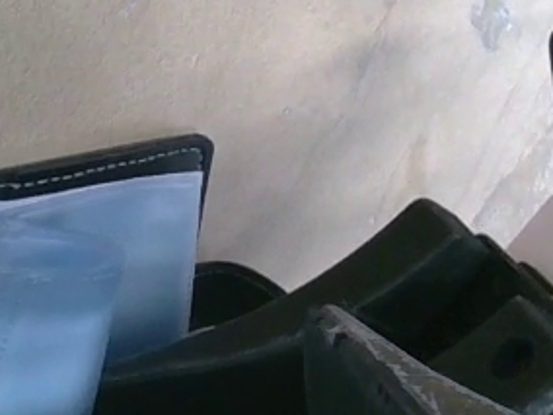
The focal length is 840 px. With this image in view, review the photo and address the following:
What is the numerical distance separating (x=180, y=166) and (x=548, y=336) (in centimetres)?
8.6

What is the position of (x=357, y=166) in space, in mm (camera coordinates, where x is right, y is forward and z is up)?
(25, 278, 13)

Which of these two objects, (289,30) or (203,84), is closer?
(203,84)

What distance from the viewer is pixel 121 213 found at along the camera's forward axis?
0.177 meters

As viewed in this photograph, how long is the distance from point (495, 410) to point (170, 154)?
0.350 feet

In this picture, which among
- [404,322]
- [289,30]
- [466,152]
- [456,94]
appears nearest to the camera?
[404,322]

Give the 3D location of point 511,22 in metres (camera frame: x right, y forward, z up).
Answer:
(0.087, 0.333, 0.070)

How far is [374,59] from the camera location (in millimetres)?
262

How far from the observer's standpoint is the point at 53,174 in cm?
16.7

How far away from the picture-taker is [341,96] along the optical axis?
0.836 feet

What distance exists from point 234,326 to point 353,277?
0.028m

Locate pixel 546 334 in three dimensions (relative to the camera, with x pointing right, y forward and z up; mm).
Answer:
(44, 147, -21)

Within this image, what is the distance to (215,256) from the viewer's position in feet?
0.766

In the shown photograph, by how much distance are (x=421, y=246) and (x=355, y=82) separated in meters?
0.089

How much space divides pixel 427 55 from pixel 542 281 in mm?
120

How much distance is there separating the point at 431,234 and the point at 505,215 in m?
0.237

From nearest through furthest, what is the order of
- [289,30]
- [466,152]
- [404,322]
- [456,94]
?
[404,322] < [289,30] < [456,94] < [466,152]

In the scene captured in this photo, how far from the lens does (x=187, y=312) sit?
20.5 centimetres

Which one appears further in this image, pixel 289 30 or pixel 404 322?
pixel 289 30

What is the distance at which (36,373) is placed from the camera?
154mm

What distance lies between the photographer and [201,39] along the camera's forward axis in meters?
0.196

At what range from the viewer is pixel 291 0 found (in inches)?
8.57
